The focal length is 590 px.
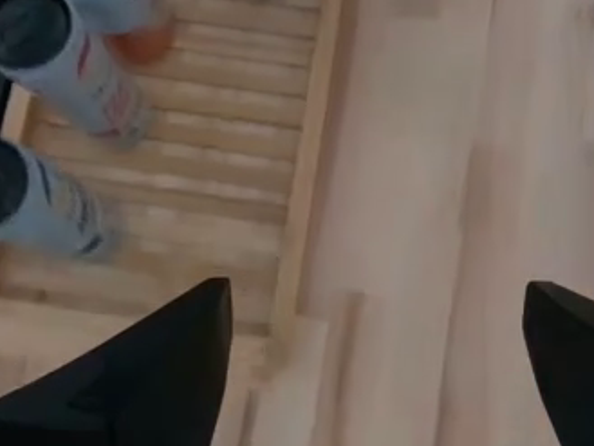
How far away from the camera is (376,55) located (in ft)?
1.626

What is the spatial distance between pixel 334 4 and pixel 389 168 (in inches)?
5.75

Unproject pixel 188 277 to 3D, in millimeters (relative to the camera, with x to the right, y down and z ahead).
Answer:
(-84, 43, 470)

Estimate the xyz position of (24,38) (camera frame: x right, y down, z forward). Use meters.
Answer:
(-0.155, -0.105, 0.342)

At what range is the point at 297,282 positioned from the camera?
0.454 metres

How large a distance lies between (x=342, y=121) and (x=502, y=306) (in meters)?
0.199

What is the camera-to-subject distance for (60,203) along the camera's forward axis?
36.5 centimetres

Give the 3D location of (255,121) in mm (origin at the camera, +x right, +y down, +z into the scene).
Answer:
(-33, -84, 489)

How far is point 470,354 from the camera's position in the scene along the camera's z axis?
451 millimetres

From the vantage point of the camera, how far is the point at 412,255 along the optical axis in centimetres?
46.6

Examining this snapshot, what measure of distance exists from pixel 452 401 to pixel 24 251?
0.357 meters

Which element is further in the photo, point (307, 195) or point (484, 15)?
point (484, 15)

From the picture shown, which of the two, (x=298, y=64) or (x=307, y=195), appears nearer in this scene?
(x=307, y=195)

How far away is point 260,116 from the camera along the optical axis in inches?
19.16

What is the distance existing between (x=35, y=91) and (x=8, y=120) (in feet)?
0.458

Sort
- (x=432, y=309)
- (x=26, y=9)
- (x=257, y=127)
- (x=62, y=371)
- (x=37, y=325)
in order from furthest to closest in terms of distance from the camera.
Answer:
(x=257, y=127) > (x=432, y=309) > (x=26, y=9) > (x=37, y=325) > (x=62, y=371)

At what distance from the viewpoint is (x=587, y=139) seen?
475 millimetres

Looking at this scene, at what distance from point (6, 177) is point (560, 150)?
40.8 centimetres

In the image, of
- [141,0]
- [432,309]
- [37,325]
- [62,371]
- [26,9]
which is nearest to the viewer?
[62,371]

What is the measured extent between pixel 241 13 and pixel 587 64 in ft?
0.995

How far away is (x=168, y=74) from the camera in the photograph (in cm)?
49.8

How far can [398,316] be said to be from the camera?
0.458 m
